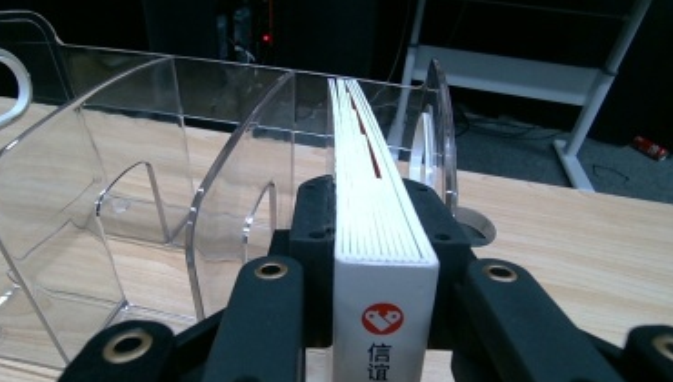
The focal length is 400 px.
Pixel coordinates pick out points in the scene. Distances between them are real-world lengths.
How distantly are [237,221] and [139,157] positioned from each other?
94 millimetres

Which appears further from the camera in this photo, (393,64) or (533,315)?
(393,64)

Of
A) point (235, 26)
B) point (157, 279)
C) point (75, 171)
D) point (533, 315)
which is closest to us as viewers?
point (533, 315)

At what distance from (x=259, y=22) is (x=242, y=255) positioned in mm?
1732

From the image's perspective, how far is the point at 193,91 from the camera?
0.249 m

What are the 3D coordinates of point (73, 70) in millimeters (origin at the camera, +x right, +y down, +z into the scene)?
(-165, -76, 245)

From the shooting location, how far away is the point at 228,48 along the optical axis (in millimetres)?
1705

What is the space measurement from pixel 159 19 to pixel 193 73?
4.866ft

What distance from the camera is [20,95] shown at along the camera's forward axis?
0.230 metres

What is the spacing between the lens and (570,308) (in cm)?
26.2

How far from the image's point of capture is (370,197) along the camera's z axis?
0.294 ft

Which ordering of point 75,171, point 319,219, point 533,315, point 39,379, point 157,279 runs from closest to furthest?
point 533,315 < point 319,219 < point 75,171 < point 39,379 < point 157,279

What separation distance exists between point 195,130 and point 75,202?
9.90 inches

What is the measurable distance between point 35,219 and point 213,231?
0.080 meters

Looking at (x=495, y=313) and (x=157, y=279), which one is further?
(x=157, y=279)

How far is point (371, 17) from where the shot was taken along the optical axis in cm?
160.5

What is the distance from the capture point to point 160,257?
0.898ft

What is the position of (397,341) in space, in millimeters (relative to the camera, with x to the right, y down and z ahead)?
(12, 29, 75)

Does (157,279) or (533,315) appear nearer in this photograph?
(533,315)

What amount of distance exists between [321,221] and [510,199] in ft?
1.038

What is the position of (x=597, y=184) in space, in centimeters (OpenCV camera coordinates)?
(106.2, -2.6, 161.5)

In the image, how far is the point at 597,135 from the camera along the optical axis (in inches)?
76.32

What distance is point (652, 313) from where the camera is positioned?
0.864 ft
